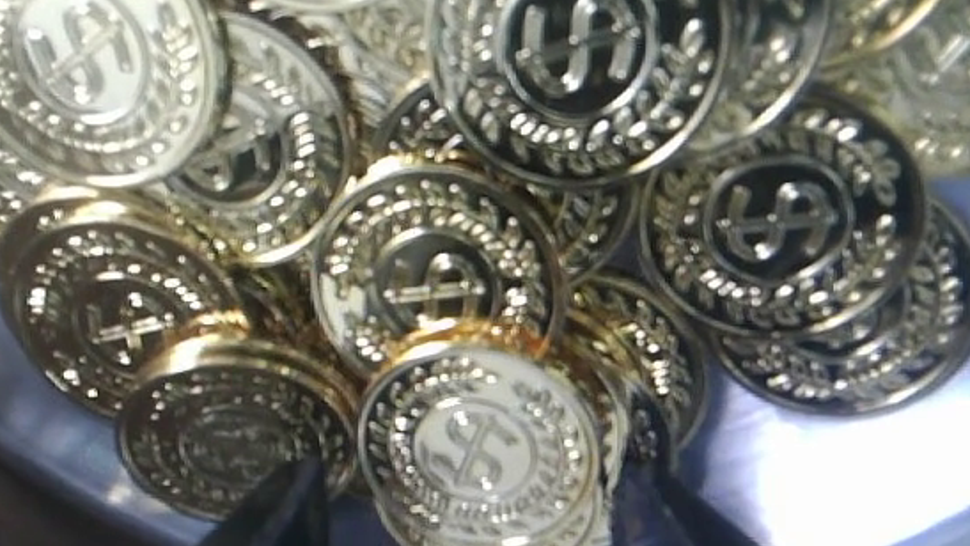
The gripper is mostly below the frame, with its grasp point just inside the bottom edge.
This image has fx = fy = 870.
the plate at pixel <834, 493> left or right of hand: right
